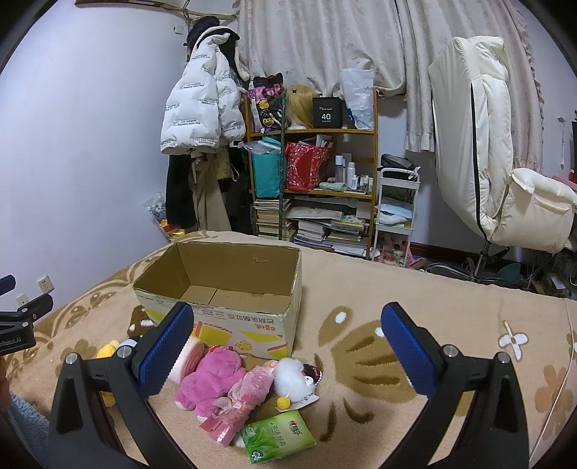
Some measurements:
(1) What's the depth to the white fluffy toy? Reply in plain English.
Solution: The depth is 22.7 cm.
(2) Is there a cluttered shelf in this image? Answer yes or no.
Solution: Yes.
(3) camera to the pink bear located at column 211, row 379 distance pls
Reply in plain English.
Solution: Depth: 22.9 cm.
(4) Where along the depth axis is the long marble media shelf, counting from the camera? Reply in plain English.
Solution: No long marble media shelf in view, so I can't say.
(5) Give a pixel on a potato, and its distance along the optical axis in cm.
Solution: There isn't a potato in this view.
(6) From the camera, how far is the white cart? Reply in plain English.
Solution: I'd estimate 100.9 cm.
